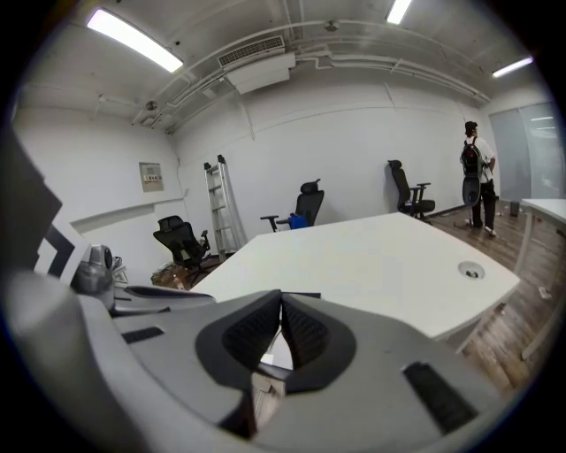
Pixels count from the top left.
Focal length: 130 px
Q1. the surface at (306, 149) or the surface at (377, 217) nearer to camera
A1. The surface at (377, 217)

Q2. the surface at (240, 124) or the surface at (253, 242) nearer to camera
A2. The surface at (253, 242)

Q3. Find the distance between the surface at (377, 217) and the surface at (178, 120).
A3. 3.66 m

Q4. Next, the distance between the surface at (306, 149) and the surface at (206, 197).
A4. 2.08 m

Q5. the depth at the surface at (224, 205)?
A5. 2.19 m

Q6. Please estimate how far the surface at (224, 205) lies from the surface at (240, 124).
A6. 1.50 m

Q7. what depth is the surface at (206, 197) at
A7. 2.45 m

